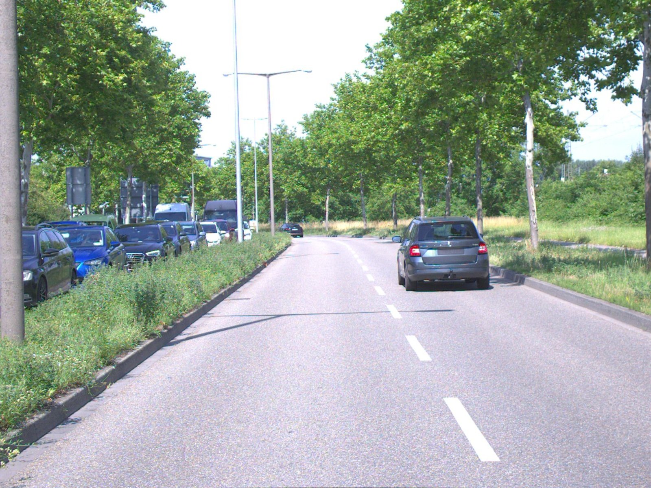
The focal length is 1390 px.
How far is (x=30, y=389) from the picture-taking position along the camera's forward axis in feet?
30.6

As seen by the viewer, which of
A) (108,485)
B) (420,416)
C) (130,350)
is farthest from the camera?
(130,350)

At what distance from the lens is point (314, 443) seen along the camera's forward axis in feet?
30.0

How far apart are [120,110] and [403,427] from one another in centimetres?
4554

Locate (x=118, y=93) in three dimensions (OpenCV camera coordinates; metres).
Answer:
(-7.78, -5.62, 52.51)

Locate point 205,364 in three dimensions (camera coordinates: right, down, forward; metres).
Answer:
(-1.21, 1.21, 14.11)

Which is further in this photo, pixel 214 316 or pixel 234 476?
pixel 214 316

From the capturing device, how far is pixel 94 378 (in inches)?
466

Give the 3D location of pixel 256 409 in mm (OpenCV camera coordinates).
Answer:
(-536, 1273, 10809)

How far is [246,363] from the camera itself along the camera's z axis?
14.1 m

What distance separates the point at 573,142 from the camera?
2261 inches

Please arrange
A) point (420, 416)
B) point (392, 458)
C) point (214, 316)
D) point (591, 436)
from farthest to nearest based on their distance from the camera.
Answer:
point (214, 316)
point (420, 416)
point (591, 436)
point (392, 458)

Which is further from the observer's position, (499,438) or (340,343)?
(340,343)

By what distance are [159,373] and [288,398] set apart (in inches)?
91.3

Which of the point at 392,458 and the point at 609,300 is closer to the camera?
the point at 392,458

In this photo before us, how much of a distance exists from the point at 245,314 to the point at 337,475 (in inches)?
511

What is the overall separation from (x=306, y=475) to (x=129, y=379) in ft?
17.0

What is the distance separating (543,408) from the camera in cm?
1065

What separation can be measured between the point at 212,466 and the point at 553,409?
3.35 meters

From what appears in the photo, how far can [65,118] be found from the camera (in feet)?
168

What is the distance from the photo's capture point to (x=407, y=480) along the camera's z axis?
800cm

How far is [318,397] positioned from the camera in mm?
11442

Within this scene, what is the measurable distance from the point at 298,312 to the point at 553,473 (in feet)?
42.8
